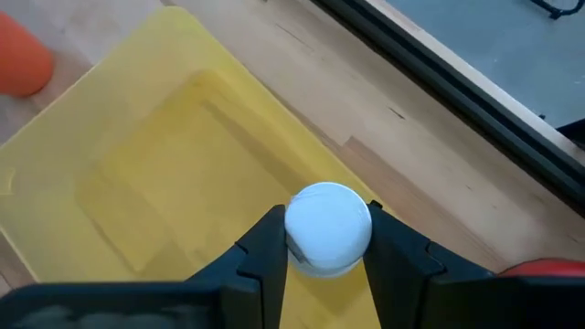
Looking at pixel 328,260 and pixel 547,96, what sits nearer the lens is pixel 328,260.
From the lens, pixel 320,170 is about 24.3 cm away.
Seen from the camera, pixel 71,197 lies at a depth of 25.6 cm.
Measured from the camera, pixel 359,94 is 25.3 cm away.
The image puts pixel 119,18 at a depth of 28.7 cm.
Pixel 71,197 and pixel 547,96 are 137.4 cm apart.
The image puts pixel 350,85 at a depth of 25.5 cm.
